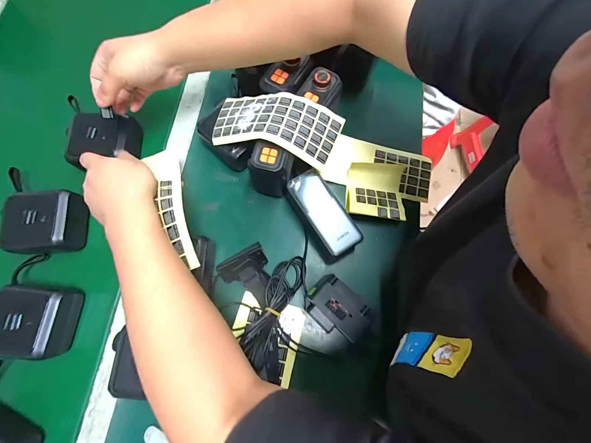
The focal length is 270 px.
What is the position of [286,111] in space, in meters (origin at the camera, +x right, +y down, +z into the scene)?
(-0.012, -0.151, 0.377)

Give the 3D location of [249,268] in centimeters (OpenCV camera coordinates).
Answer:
(-6.2, 6.5, 37.6)

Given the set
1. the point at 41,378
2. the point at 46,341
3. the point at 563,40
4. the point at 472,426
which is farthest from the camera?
the point at 41,378

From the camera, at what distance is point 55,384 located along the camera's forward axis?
419mm

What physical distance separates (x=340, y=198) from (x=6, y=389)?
548mm

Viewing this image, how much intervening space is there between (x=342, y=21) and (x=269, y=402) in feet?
1.258

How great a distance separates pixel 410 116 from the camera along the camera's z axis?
53.8cm

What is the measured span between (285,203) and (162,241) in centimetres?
20.7

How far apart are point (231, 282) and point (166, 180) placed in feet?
0.563

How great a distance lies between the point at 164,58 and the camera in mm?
333

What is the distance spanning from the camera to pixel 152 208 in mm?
309

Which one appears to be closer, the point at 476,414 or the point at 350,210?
the point at 476,414

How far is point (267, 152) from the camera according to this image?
37.3 cm

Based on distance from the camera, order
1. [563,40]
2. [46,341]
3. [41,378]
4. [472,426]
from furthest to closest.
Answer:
[41,378] → [46,341] → [563,40] → [472,426]

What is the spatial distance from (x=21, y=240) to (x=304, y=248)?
0.398 meters

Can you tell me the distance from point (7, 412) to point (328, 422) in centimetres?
45.5

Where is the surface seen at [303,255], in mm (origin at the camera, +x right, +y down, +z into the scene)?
(13, 54, 434)

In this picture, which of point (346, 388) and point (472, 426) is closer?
point (472, 426)

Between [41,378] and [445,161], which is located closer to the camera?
[41,378]

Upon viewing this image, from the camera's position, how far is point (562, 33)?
0.581 ft

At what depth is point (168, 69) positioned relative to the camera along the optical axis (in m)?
0.348

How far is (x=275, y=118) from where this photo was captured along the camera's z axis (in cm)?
37.1

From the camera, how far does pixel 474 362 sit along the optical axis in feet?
0.617
